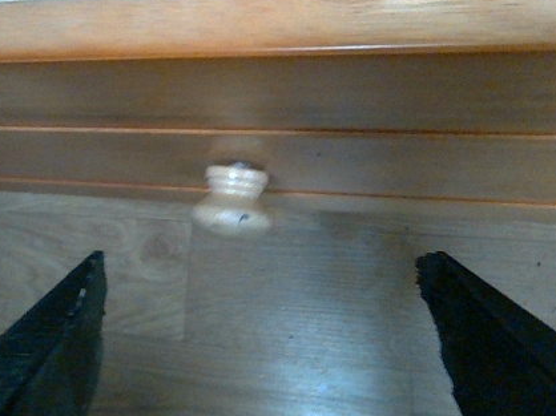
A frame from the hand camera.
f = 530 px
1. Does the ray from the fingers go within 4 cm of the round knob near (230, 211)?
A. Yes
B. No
A
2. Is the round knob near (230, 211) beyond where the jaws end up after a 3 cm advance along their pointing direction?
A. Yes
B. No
A
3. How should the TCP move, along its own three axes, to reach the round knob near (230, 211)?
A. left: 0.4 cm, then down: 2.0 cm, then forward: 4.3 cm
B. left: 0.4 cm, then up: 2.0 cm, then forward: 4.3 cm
A
